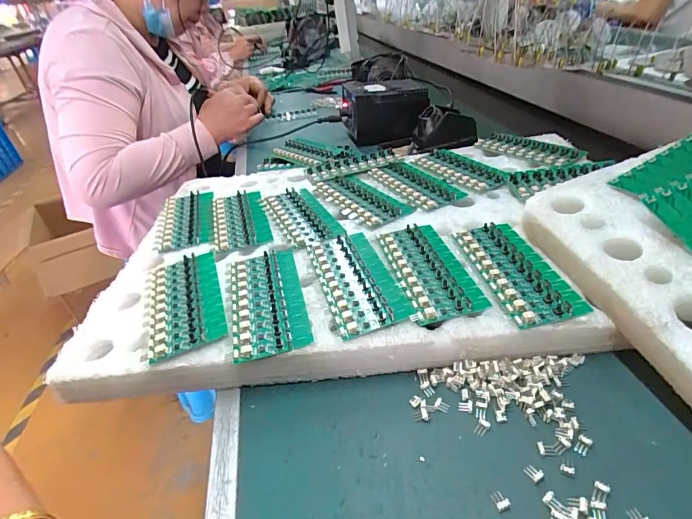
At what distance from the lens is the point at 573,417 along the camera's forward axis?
0.28 m

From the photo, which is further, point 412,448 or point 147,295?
point 147,295

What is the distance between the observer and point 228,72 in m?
1.69

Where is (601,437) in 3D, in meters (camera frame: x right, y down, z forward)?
(0.169, 0.117, 0.268)

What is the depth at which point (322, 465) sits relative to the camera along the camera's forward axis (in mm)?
285

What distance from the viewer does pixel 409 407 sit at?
12.16 inches

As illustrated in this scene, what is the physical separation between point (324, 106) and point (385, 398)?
0.88 m

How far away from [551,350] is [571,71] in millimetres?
582

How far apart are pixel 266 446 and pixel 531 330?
0.701 ft

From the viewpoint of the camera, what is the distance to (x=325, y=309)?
357 mm

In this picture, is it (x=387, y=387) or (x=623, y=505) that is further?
(x=387, y=387)

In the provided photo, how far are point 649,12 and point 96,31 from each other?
159.3 centimetres

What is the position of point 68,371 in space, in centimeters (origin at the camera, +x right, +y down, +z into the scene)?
(-22.2, 8.9, 34.4)

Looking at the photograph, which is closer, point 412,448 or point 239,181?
point 412,448

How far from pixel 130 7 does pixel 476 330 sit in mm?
893

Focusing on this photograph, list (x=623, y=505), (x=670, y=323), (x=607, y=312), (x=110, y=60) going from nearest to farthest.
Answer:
1. (x=623, y=505)
2. (x=670, y=323)
3. (x=607, y=312)
4. (x=110, y=60)

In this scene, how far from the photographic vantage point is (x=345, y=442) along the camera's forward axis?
295 millimetres

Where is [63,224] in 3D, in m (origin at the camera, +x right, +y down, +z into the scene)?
(-1.151, -0.144, 1.738)

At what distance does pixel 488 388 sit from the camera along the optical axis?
307 millimetres

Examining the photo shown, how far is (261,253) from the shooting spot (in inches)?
17.30

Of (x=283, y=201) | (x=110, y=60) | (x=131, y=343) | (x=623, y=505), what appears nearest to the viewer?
(x=623, y=505)

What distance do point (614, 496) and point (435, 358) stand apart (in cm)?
13.6

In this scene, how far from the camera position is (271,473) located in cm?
28.6
